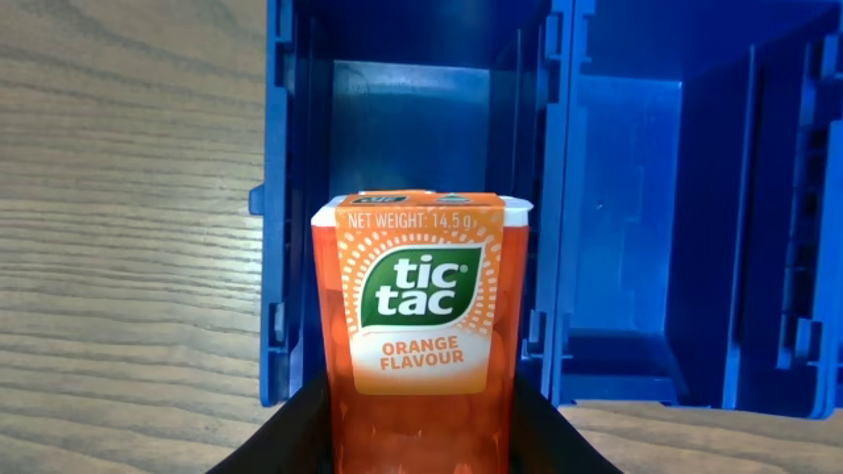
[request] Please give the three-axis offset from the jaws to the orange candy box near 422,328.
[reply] Right by 0.2 cm, up by 2.9 cm and back by 1.2 cm
